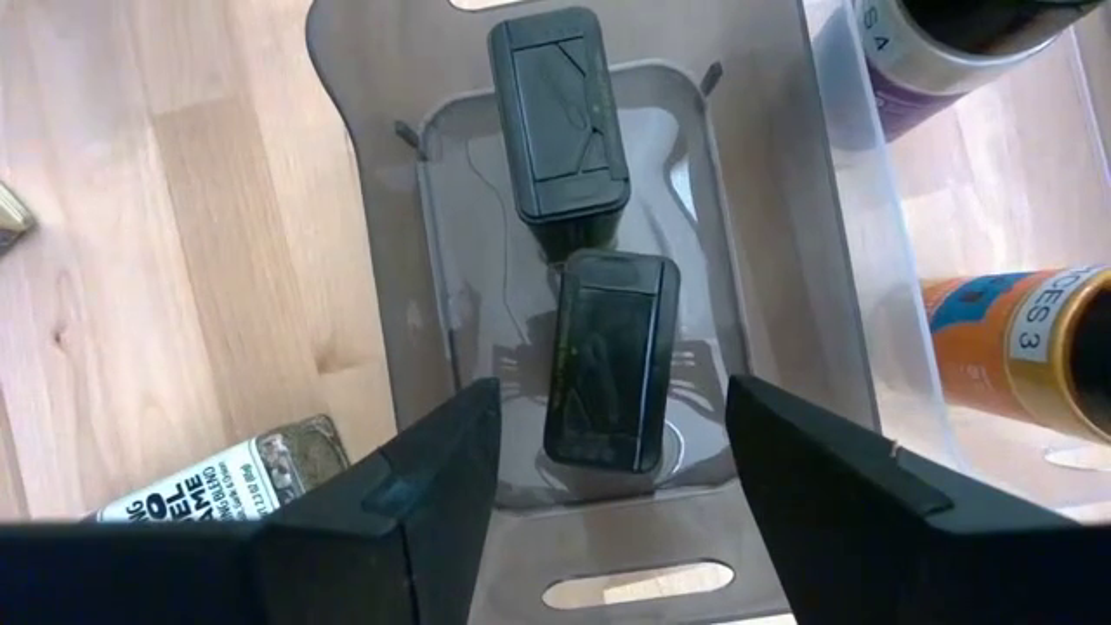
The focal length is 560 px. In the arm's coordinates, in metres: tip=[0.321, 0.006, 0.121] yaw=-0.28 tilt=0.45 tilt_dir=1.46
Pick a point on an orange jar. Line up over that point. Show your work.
Orange jar: pixel (1025, 339)
Spot straight below the gripper: (604, 398)
Offset right in the image: about 0.111 m
Offset up in the image: about 0.015 m
Image right, in the arm's axes = (cos(yaw), sin(yaw)) = (cos(-0.28), sin(-0.28)) = (0.961, -0.276)
Image up, in the arm's axes = (-sin(yaw), cos(yaw)) = (0.276, 0.961)
Move = offset right * image right + offset up * image up = 0.111 * (0.961, -0.276) + 0.015 * (0.276, 0.961) = (0.111, -0.016) m
New position = tip + move = (0.321, 0.006) + (0.111, -0.016) = (0.432, -0.010) m
Distance to move = sqrt(0.111^2 + (-0.016)^2) = 0.112 m
Lined up before the move (within 0.02 m)? 0.112 >= 0.02, so no
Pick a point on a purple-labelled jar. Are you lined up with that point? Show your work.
Purple-labelled jar: pixel (938, 44)
Spot straight below the gripper: (604, 398)
Offset right in the image: about 0.084 m
Offset up in the image: about 0.089 m
Image right, in the arm's axes = (cos(yaw), sin(yaw)) = (cos(-0.28), sin(-0.28)) = (0.961, -0.276)
Image up, in the arm's axes = (-sin(yaw), cos(yaw)) = (0.276, 0.961)
Move = offset right * image right + offset up * image up = 0.084 * (0.961, -0.276) + 0.089 * (0.276, 0.961) = (0.105, 0.062) m
New position = tip + move = (0.321, 0.006) + (0.105, 0.062) = (0.426, 0.068) m
Distance to move = sqrt(0.105^2 + 0.062^2) = 0.122 m
Lined up (within 0.02 m)? 0.122 >= 0.02, so no
